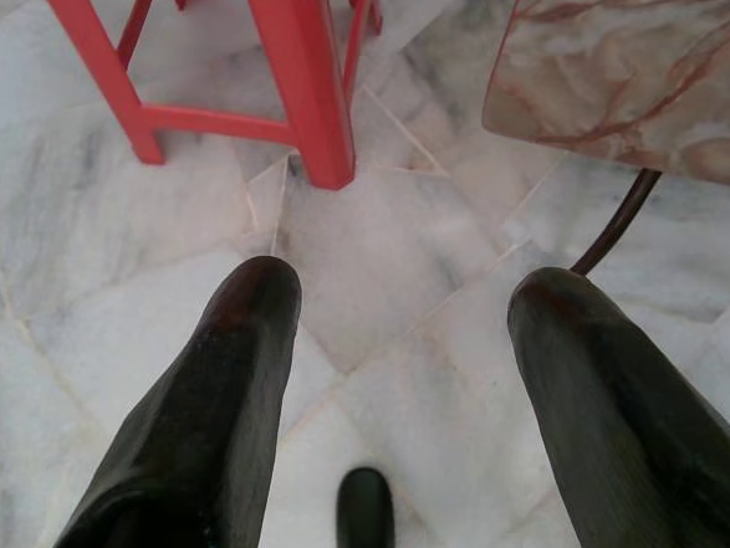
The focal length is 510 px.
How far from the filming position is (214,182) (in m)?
0.768

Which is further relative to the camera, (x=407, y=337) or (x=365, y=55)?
(x=365, y=55)

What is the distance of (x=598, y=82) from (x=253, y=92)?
1.849 feet

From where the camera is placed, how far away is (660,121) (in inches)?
17.15

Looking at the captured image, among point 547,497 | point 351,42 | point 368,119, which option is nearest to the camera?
point 547,497

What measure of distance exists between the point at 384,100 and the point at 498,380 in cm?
46.8

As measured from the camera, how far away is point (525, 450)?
0.645 m

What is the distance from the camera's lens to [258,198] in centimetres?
75.7

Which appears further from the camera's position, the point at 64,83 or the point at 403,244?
the point at 64,83

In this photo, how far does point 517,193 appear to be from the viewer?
29.64 inches

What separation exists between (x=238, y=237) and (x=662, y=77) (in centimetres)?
55.5

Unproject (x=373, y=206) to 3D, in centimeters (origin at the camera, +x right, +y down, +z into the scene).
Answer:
(1.2, -10.0, 75.1)

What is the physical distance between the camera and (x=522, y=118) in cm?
47.8

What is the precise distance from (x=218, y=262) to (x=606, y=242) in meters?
0.525

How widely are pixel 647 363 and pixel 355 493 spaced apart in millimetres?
612

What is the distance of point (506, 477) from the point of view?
63.6 centimetres

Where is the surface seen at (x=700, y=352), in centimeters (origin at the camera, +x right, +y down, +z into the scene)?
(46.4, 10.9, 68.6)

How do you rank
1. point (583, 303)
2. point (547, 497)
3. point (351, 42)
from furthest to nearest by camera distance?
point (351, 42) > point (547, 497) > point (583, 303)

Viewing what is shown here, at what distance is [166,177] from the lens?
77.4 cm

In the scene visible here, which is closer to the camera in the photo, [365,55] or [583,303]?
[583,303]

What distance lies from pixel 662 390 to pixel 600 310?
0.019 meters

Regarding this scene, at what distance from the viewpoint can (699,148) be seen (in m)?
0.453

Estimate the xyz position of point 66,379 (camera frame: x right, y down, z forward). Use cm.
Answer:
(-40.8, 14.4, 68.6)
